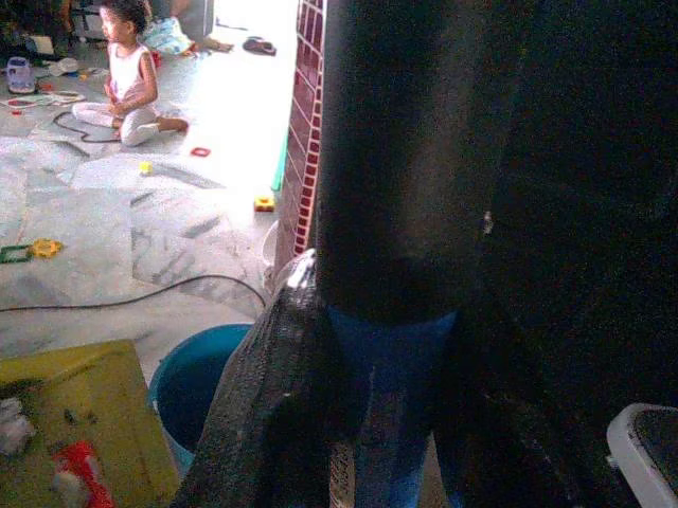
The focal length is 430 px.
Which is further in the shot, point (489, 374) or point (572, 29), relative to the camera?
point (572, 29)

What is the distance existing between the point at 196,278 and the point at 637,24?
41.37 inches

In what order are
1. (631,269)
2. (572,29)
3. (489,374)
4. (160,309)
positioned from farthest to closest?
1. (160,309)
2. (631,269)
3. (572,29)
4. (489,374)

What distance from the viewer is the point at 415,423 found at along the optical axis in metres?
0.077

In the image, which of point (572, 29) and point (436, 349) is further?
point (572, 29)

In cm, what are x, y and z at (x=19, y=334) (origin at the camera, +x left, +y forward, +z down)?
(69.5, 93.4, 18.7)

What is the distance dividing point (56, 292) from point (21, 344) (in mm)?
166

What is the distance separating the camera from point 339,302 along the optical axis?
0.217 ft

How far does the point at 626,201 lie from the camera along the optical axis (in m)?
0.572

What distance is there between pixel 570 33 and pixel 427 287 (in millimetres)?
554

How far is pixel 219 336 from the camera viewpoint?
0.727m

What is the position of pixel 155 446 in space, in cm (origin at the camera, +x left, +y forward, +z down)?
(25.8, 60.3, 27.8)

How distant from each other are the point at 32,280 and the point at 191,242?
15.85 inches

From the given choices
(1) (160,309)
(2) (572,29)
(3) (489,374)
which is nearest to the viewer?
(3) (489,374)

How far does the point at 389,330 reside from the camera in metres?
0.065

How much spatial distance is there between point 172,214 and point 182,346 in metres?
0.808

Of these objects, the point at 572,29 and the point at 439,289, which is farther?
the point at 572,29

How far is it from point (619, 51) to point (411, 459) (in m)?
0.568

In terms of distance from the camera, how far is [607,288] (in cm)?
64.7

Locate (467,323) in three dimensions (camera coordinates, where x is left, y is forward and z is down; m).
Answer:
(-0.021, 0.069, 0.012)

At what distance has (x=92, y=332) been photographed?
96.7 cm

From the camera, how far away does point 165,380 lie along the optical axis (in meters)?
0.662

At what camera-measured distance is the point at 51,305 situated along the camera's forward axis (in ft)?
3.322
